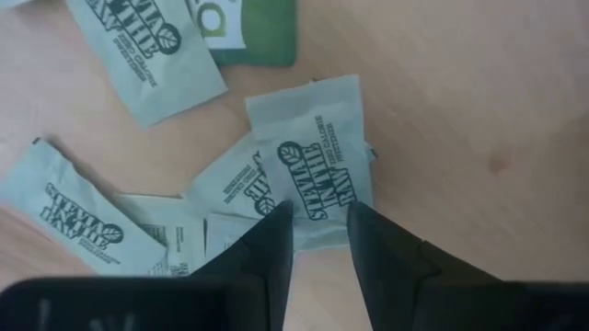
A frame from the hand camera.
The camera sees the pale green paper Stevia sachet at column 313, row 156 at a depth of 10 cm.
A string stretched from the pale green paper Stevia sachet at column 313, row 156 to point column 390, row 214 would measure 4 cm.
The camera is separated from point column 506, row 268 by 11 cm.
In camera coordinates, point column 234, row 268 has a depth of 6 cm.
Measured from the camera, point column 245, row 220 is 11 cm away.
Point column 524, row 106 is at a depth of 9 cm.
